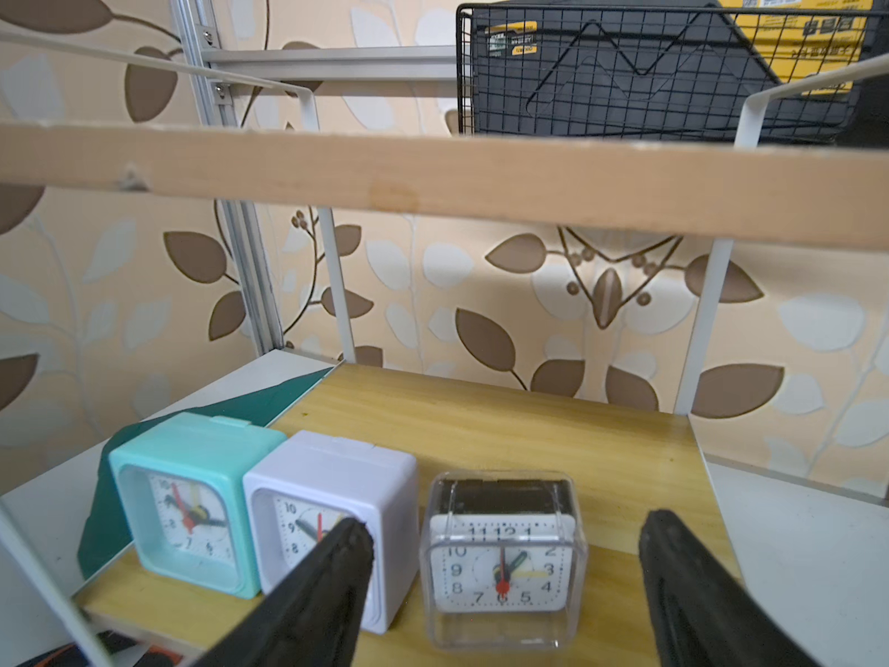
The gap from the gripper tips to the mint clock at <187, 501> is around 5.5 in.
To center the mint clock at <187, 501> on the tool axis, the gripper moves 5.0 in to the left and 1.5 in down.
